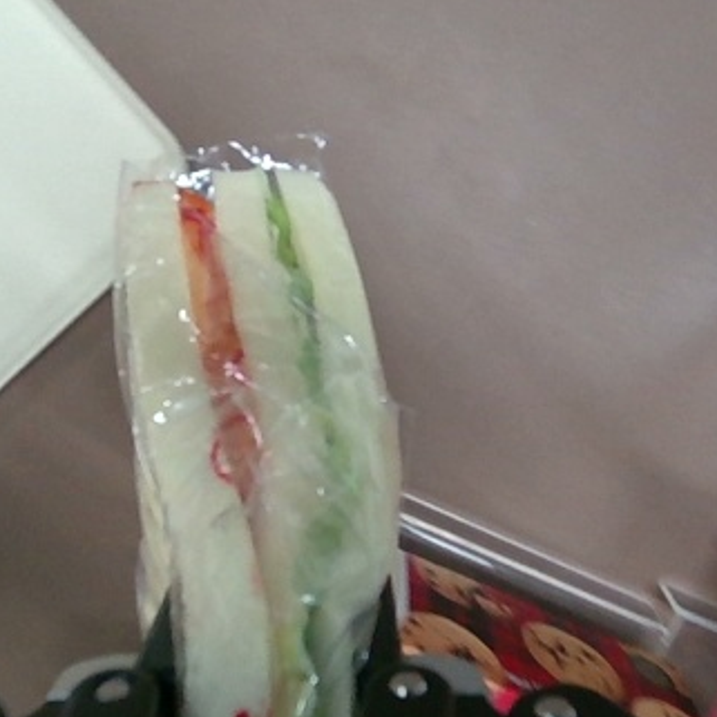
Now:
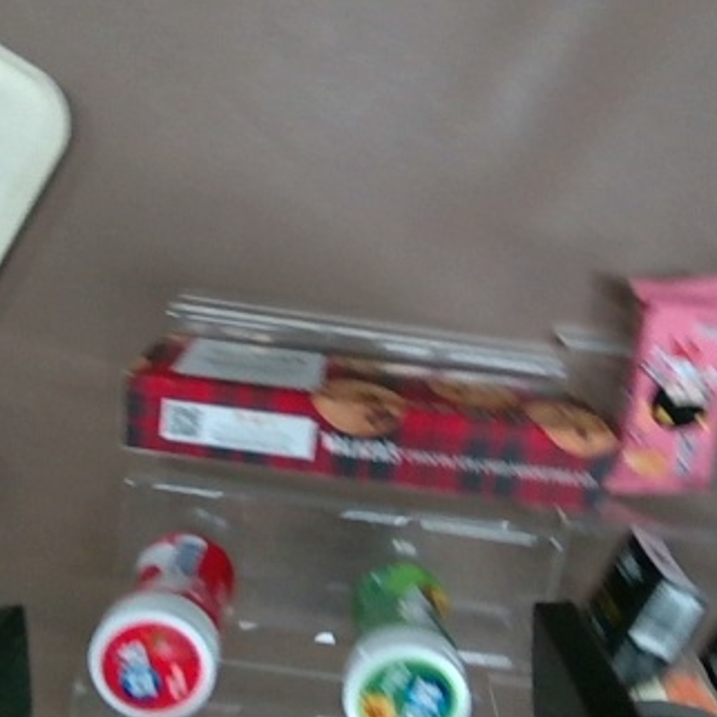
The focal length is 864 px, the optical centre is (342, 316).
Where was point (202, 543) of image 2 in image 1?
out of view
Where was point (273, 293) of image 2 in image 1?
hidden
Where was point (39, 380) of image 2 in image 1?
[62, 473]
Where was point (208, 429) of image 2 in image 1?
hidden
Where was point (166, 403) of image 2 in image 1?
hidden
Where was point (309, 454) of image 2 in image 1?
hidden
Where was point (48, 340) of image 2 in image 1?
[86, 432]
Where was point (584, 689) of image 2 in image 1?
on the gripper
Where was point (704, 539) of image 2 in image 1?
out of view
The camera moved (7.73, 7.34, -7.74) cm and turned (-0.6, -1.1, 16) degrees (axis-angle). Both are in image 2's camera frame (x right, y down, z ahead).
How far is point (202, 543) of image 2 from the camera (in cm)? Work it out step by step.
Match in image 1: out of view, so can't triangulate
Depth by eye ~ 44.5 cm
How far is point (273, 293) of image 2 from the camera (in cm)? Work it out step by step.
Match in image 1: hidden, so can't triangulate
Depth by eye ~ 51.9 cm
